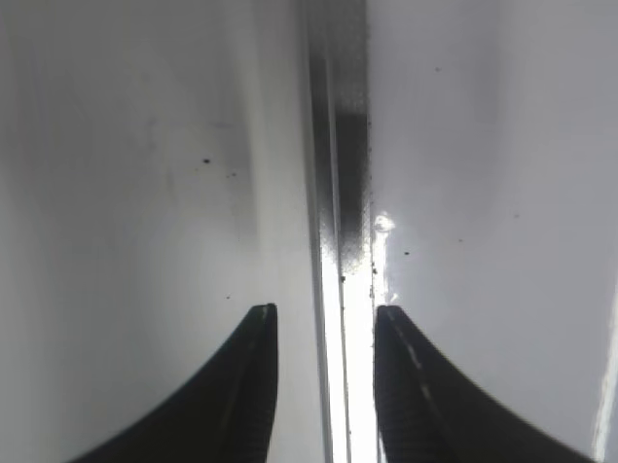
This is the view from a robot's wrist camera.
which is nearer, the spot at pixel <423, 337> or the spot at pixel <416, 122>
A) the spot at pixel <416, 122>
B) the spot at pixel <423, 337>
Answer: B
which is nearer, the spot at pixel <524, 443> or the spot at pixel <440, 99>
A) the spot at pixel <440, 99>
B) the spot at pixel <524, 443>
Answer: B
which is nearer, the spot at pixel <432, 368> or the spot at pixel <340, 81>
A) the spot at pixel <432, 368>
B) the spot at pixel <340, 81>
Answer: A
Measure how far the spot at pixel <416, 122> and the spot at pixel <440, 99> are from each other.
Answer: 0.9 centimetres
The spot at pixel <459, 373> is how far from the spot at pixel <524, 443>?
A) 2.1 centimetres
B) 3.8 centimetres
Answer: A
